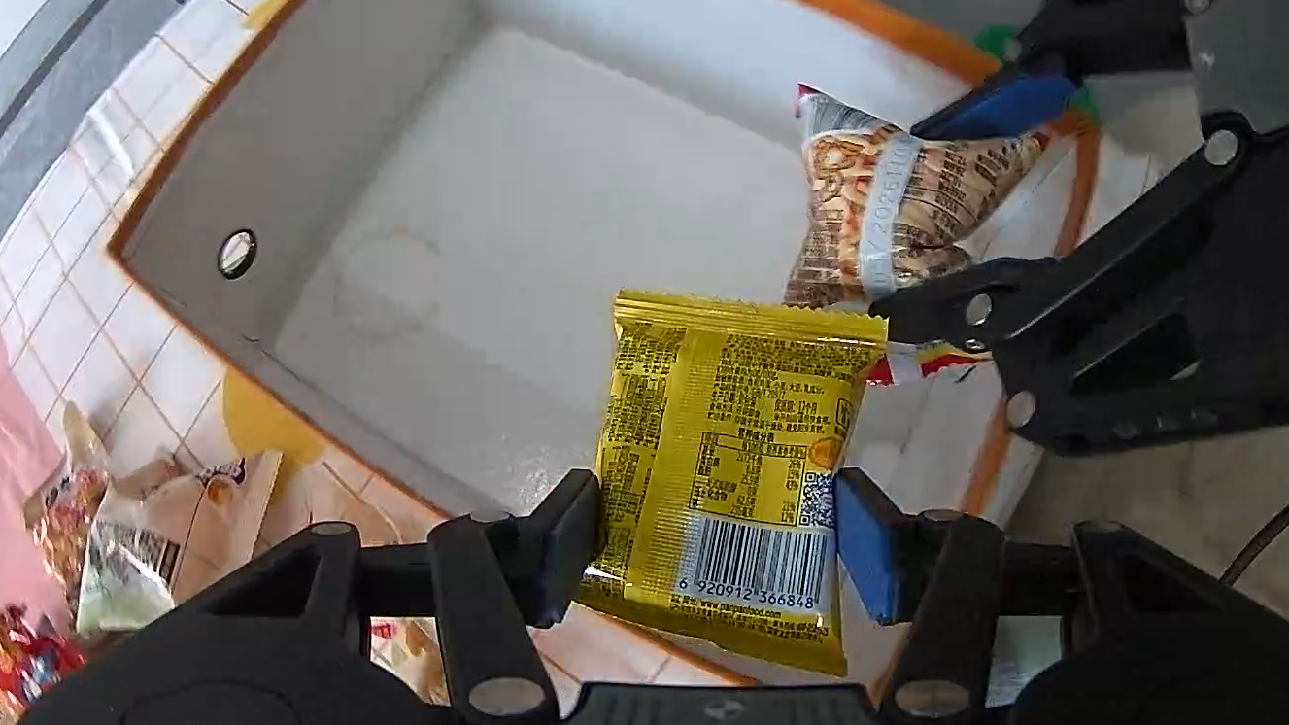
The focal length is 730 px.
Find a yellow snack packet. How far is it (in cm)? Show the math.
Location: (732, 403)
Endpoints: (710, 640), (752, 304)
Apparent size = √((752 − 710)² + (640 − 304)²) = 339 px
Physical size ≈ 6.9 cm
Distance from the camera = focal length × physical size / apparent size = 730 × 6.9 / 339 = 14.9 cm
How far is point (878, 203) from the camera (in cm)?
17.6
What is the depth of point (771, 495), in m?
0.138
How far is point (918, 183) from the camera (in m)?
0.175
